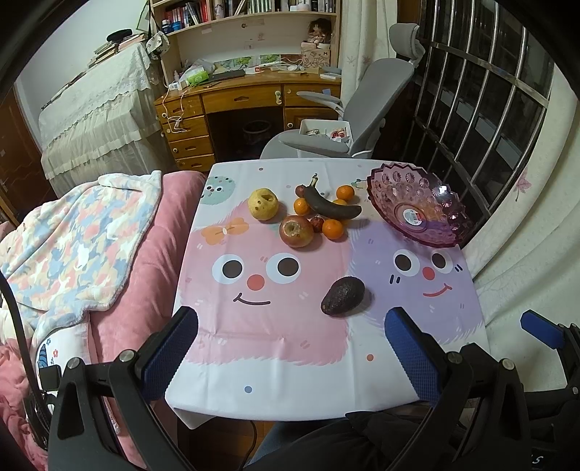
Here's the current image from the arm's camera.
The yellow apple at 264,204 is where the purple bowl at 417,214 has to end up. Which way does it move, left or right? left
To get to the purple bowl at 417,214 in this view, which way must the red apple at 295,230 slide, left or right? right
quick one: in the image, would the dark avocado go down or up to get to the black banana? up
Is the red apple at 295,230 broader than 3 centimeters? yes
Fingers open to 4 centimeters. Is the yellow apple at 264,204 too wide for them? yes
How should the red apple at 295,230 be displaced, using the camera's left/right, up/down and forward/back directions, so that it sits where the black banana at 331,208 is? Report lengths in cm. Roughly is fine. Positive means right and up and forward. (+7, +5, +2)
